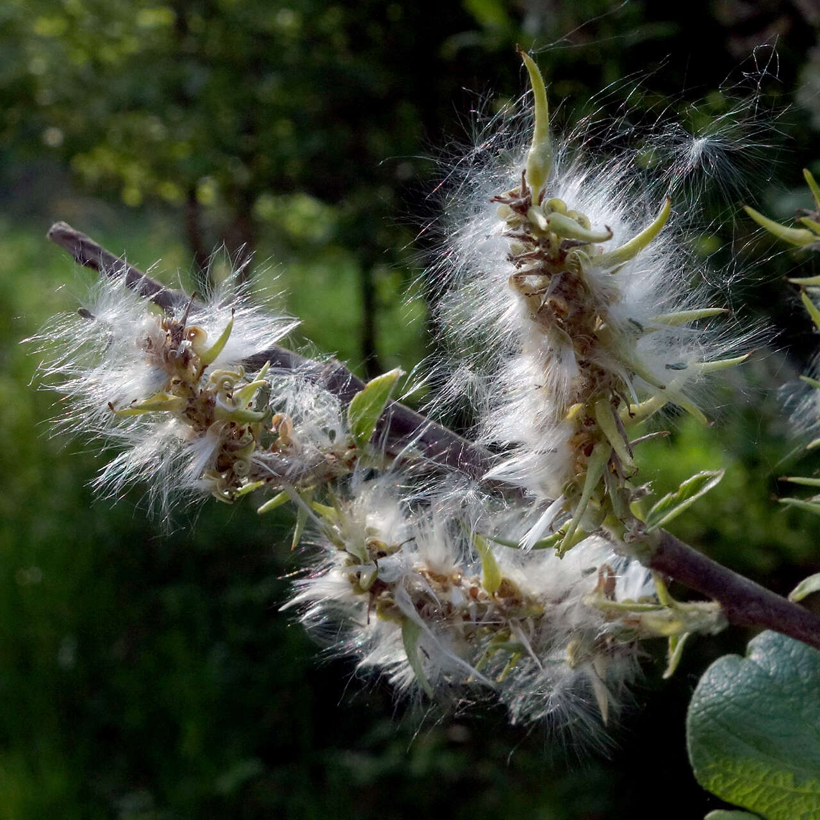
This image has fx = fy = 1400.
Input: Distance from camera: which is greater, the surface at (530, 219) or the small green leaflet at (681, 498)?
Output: small green leaflet at (681, 498)
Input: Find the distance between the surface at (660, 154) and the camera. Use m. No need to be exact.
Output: 0.18
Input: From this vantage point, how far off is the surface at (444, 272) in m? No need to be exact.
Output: 0.17
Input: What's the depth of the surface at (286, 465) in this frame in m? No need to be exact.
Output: 0.16
